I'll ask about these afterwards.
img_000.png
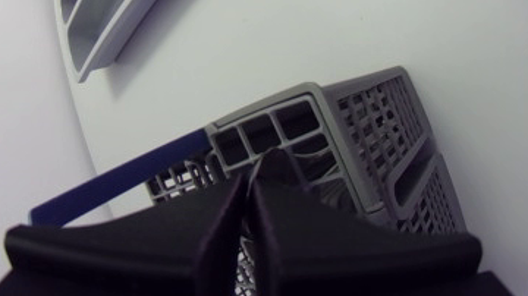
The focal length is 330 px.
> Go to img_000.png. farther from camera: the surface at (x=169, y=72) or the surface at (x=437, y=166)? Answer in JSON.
{"result": "surface at (x=169, y=72)"}
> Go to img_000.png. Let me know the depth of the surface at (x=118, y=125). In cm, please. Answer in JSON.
{"result_cm": 48.1}
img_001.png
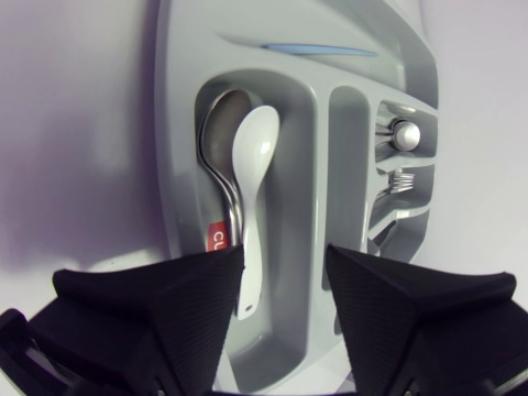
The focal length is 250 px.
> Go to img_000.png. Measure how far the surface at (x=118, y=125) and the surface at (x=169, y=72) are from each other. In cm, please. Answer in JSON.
{"result_cm": 17.9}
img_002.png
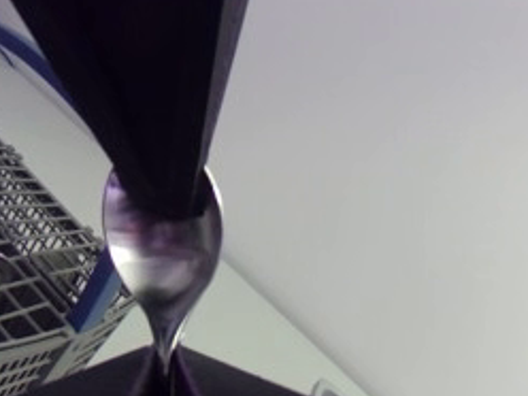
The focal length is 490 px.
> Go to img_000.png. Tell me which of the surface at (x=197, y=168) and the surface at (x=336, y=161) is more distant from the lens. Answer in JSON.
{"result": "surface at (x=197, y=168)"}
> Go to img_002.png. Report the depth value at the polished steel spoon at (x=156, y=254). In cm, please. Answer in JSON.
{"result_cm": 10.1}
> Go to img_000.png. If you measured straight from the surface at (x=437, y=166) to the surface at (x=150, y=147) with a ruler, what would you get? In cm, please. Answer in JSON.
{"result_cm": 35.7}
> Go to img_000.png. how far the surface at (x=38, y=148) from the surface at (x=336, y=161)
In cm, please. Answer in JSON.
{"result_cm": 63.8}
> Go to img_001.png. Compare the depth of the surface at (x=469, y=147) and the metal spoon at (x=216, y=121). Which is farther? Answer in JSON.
{"result": "surface at (x=469, y=147)"}
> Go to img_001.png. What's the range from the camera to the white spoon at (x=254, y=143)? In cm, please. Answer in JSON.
{"result_cm": 11.5}
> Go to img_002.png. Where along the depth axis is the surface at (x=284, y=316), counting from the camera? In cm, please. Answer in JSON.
{"result_cm": 75.6}
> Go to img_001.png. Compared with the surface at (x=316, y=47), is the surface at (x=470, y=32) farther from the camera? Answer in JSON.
{"result": true}
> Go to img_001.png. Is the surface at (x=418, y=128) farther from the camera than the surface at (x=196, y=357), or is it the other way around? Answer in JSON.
{"result": "surface at (x=418, y=128)"}
